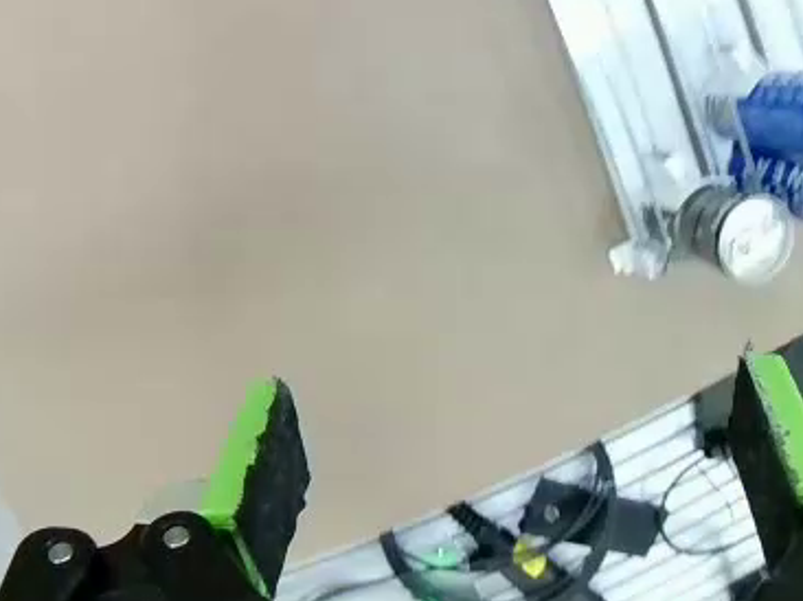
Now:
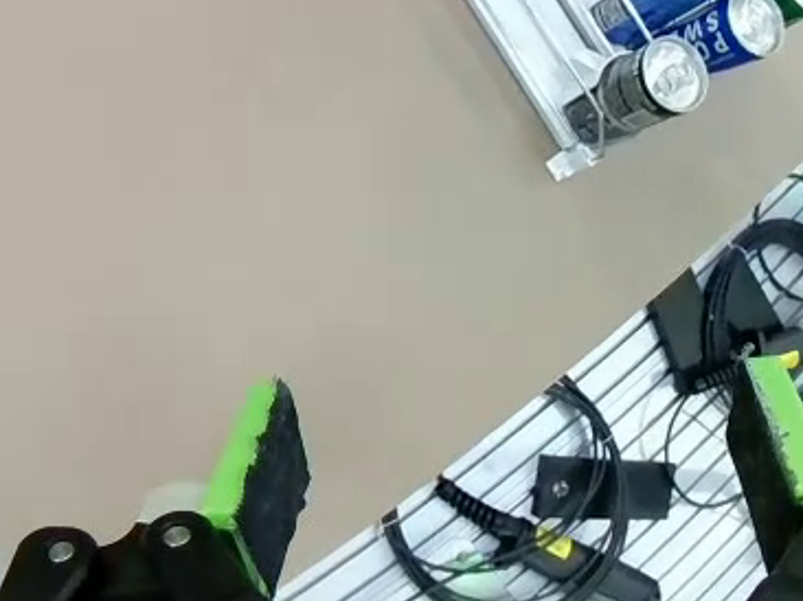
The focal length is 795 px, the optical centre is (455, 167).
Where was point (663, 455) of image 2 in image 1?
[661, 499]
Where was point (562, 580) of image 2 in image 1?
[528, 592]
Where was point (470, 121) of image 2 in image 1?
[540, 197]
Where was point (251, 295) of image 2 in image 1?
[278, 332]
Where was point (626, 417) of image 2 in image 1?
[636, 459]
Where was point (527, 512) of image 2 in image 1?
[514, 524]
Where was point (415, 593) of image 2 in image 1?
[388, 574]
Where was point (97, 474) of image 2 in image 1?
[110, 458]
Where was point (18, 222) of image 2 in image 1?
[64, 225]
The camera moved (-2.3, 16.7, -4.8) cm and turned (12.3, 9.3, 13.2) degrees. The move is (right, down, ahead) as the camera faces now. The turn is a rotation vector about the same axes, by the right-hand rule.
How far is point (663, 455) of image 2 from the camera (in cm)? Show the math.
Match in image 1: (661, 499)
Lens distortion: too large to triangulate
Depth by eye ≈ 76.0 cm
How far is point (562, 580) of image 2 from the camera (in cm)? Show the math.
Match in image 1: (528, 592)
Lens distortion: too large to triangulate
Depth by eye ≈ 67.0 cm
